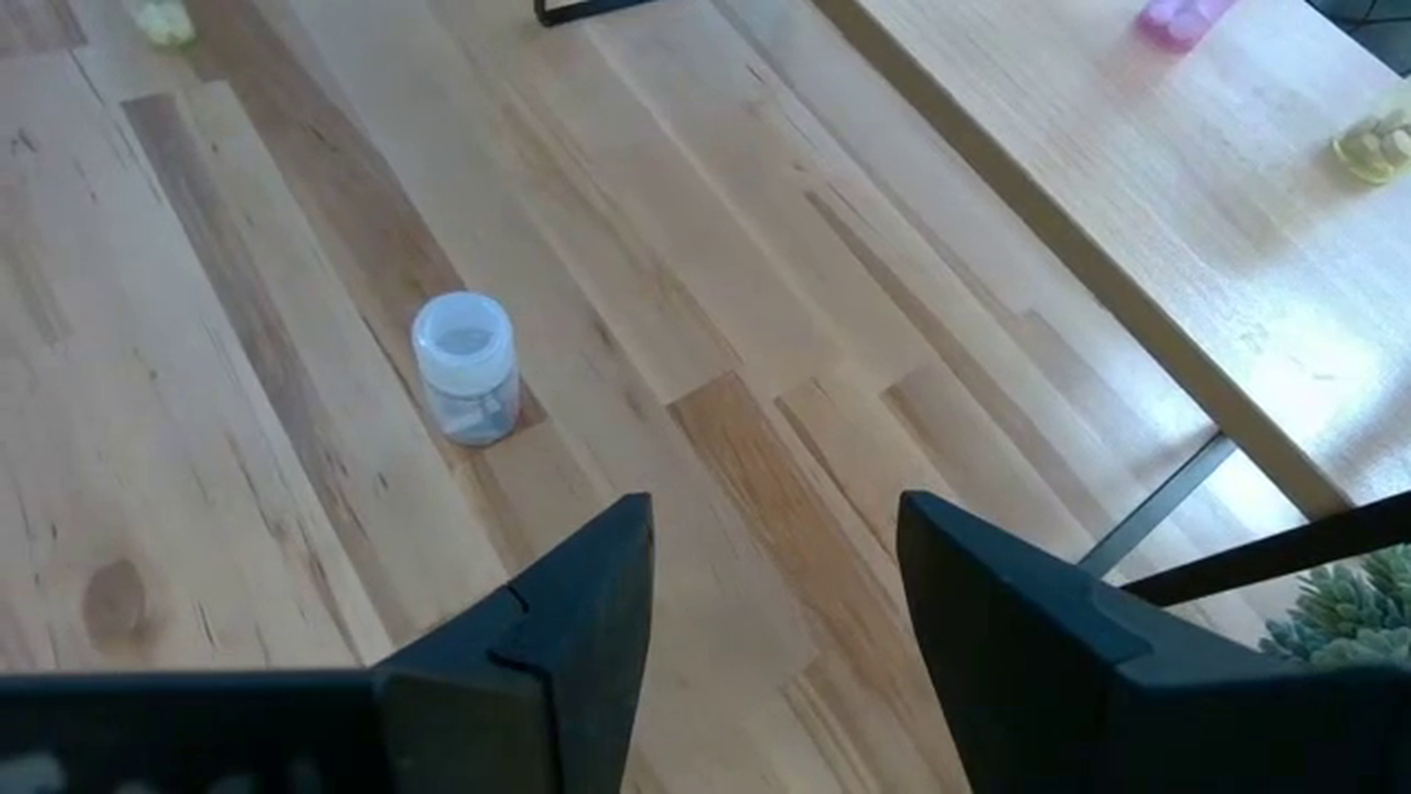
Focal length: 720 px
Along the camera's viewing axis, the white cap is 23.4 cm out.
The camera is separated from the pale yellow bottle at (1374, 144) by 22.9 cm.
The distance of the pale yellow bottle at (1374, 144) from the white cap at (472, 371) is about 30.2 cm.
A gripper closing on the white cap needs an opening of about 3.1 cm.
